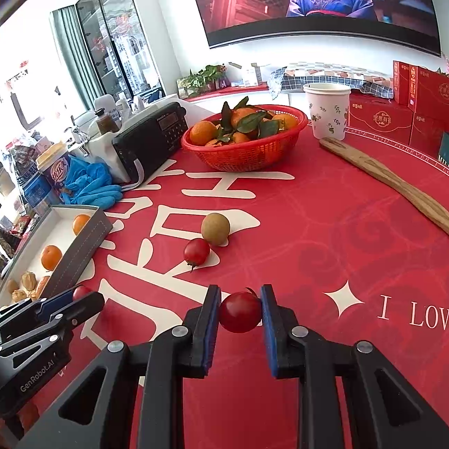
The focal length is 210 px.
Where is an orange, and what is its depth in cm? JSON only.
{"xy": [204, 130], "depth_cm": 25.4}
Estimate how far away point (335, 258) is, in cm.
15.3
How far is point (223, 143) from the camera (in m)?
0.222
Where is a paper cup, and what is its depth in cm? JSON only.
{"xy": [327, 98], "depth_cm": 22.6}
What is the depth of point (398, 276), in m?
0.128
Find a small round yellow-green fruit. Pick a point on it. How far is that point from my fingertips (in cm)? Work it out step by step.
Where the fingertips would meet: pixel (242, 294), depth ~ 12.9 cm
Small round yellow-green fruit: pixel (216, 226), depth ~ 17.4 cm
Forward = object depth - fingertip depth = 17.4 - 12.9 = 4.5 cm
Right of the fingertips ~ -2.1 cm
Down from the fingertips ~ -4.4 cm
Straight-line distance = sqrt(forward**2 + right**2 + down**2) = sqrt(4.5**2 + (-2.1)**2 + (-4.4)**2) = 6.6 cm
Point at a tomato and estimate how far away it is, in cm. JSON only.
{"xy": [241, 309], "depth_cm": 10.3}
